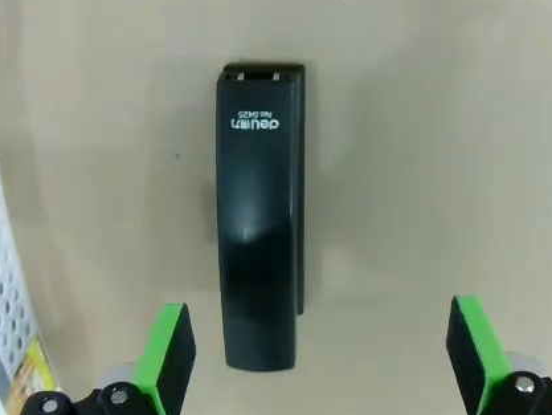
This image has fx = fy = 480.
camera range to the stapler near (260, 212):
6.5 inches.
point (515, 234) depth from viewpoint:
8.3 inches.
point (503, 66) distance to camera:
7.0 inches.
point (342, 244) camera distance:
8.6 inches.
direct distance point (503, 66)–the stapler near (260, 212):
4.6 inches.
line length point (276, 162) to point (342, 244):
2.8 inches.
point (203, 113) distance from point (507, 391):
6.1 inches.
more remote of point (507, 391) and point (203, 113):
Point (203, 113).
